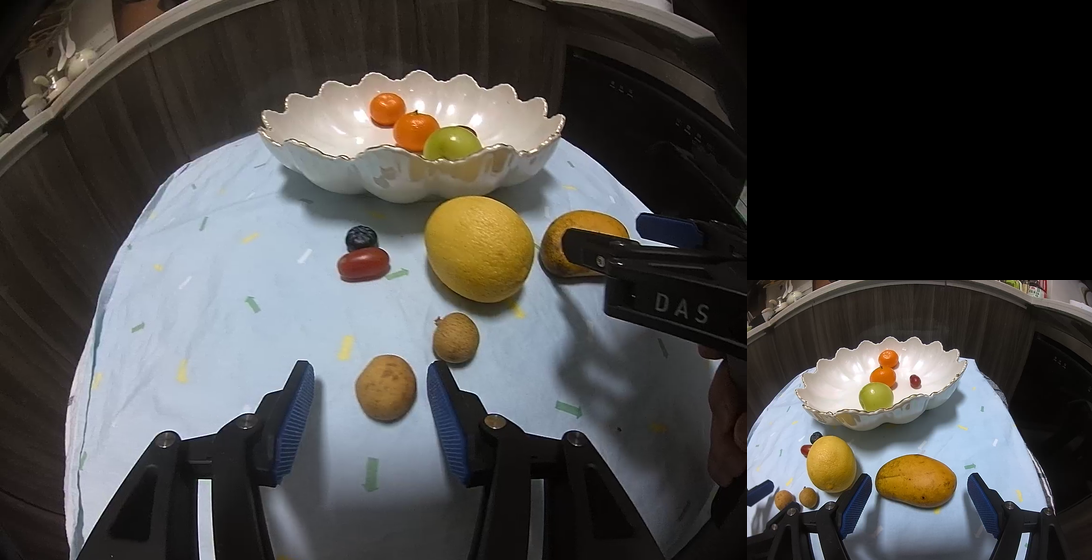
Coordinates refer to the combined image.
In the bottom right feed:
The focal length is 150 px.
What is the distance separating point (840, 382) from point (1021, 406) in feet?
2.347

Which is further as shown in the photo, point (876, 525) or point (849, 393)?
point (849, 393)

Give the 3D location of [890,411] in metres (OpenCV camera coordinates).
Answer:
(-0.028, -0.008, 0.140)

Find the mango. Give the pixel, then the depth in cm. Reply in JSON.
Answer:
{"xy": [916, 480], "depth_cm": 11.3}

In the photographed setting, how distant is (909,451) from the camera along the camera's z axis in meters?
0.172

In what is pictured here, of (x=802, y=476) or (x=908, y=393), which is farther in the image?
(x=908, y=393)

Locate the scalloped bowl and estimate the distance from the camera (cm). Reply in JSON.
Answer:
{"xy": [869, 418], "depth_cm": 14.1}

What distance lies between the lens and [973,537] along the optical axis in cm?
9.8

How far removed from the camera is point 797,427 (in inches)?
7.72

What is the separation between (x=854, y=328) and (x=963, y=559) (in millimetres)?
757

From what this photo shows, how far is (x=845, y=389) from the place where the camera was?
0.878 feet

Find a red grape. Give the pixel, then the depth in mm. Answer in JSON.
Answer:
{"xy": [915, 380], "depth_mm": 258}

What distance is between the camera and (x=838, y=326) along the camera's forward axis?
0.502 metres

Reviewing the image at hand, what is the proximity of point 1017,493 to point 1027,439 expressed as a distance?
545 mm

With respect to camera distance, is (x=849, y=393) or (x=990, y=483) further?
(x=849, y=393)

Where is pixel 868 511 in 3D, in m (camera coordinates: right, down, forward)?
(-0.049, 0.087, 0.117)

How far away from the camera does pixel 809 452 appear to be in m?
0.115

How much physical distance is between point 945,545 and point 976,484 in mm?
68

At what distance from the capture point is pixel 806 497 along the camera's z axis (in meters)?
0.104

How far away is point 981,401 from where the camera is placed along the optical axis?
24.2cm

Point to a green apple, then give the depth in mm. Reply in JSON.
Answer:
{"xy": [876, 396], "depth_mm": 180}
